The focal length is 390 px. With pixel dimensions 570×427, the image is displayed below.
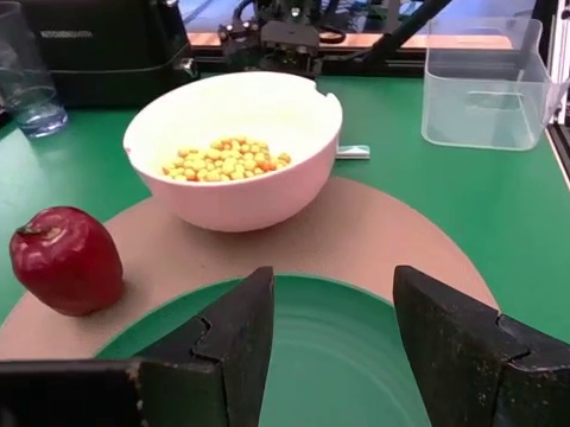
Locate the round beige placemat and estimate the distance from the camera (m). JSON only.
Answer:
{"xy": [379, 243], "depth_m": 0.337}

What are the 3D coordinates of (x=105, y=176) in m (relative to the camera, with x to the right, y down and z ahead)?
(-0.209, -0.043, 0.455)

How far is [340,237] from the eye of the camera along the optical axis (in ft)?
1.136

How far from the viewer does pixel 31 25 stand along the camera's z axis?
1.663 ft

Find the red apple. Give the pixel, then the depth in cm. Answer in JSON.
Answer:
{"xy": [67, 257], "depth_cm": 26.0}

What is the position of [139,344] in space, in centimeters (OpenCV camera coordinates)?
(-9.5, 8.6, 25.3)

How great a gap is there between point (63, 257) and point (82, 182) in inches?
8.59

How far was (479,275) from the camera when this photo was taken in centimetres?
30.1

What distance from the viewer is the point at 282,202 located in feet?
0.977

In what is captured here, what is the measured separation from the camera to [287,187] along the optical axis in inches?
11.37

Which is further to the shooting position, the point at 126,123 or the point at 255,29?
the point at 126,123

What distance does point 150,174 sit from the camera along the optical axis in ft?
0.928

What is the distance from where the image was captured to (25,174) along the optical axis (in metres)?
0.472

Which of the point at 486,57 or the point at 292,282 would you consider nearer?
the point at 292,282

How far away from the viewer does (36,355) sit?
0.288 metres

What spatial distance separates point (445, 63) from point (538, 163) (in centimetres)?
22.3

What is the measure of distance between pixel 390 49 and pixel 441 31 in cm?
7.3

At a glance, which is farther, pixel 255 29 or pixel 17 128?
pixel 17 128

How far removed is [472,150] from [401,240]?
17.1 cm
